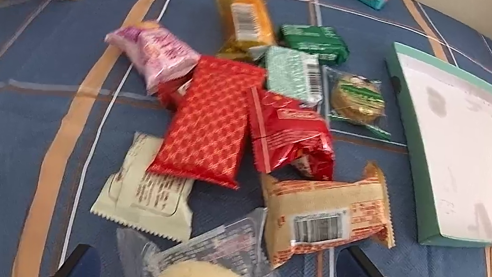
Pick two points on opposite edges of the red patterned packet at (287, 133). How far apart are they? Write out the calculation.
True span ~ 5.9 cm
Edge pixels: (249, 129), (331, 139)
Span in the image = sqrt((331 - 249)**2 + (139 - 129)**2) = 83 px
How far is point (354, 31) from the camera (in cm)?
31.2
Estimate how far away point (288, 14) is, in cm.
32.2
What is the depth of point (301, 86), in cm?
23.4
